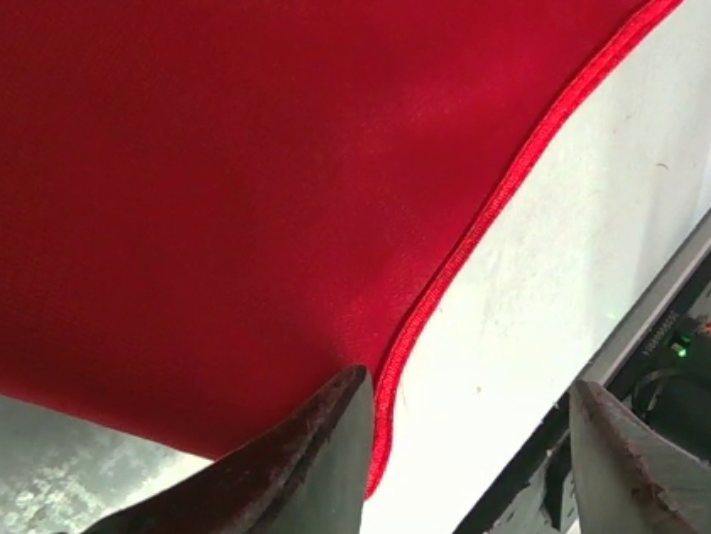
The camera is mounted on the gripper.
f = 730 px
Point column 595, row 73 — depth? Answer in inches. Tell me briefly. Somewhere near 6.7 inches.
Could you work out the distance between point column 151, row 186 and point column 595, row 73? Answer in inches. Tell me briefly. approx 4.6 inches
How far from the camera would you say point column 282, row 289 is? Answer in inches. Tell me briefly. Estimated at 4.9 inches.
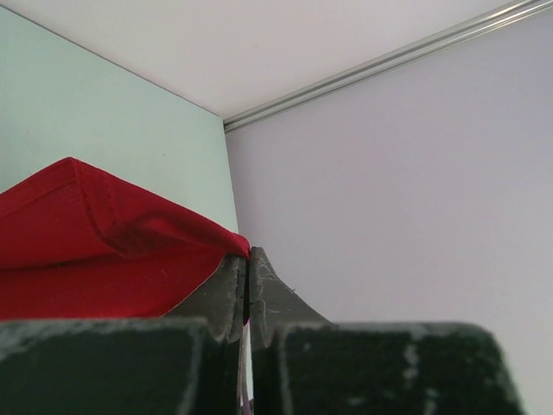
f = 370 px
Point column 271, row 287 — depth? Answer in inches. Tell me briefly. Somewhere near 3.8 inches.
Could you work out the distance between point column 405, row 319 and point column 506, row 92? Answer in inches. Tell me briefly. approx 19.8 inches
How far from the camera would you say point column 9, row 102 is? Answer in inches. Tell me briefly. Estimated at 19.5 inches.
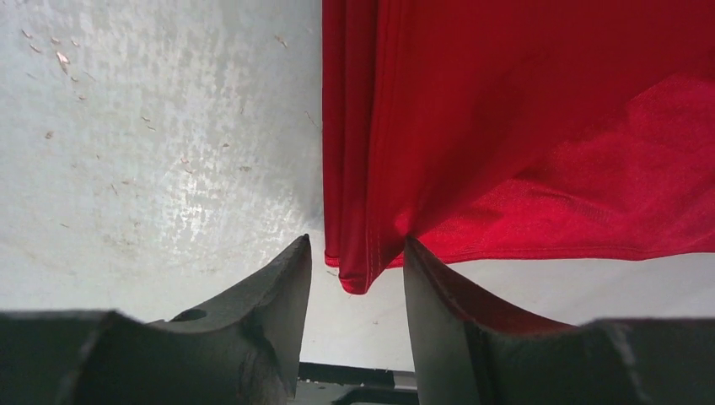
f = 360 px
Point column 112, row 276 — depth? Answer in inches. Tell me briefly. Somewhere near 6.8 inches.
Could you work out the distance between point column 602, row 213 and point column 112, row 276? Answer in inches. Tell me briefly. approx 8.9 inches
How far from the camera would you say point column 201, row 148 is? Answer in inches. Tell me briefly. Estimated at 4.8 inches.
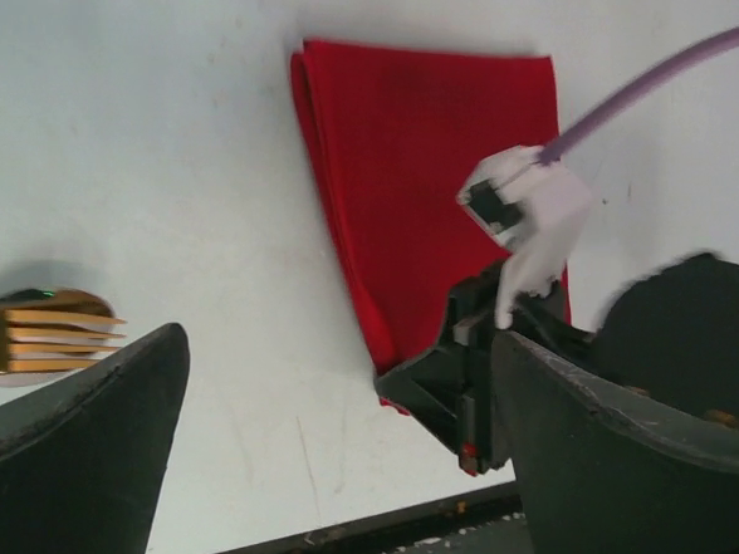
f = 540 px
Point column 561, row 231 — depth? Answer in inches. Tell me briefly. Somewhere near 9.3 inches.
Could you work out the distance between point column 730, row 153 and point column 533, row 422? Answer in inches. Tell me briefly. approx 28.7 inches
How far from the camera would you say point column 82, row 342 is? Answer in inches. Tell me briefly. Estimated at 8.8 inches.
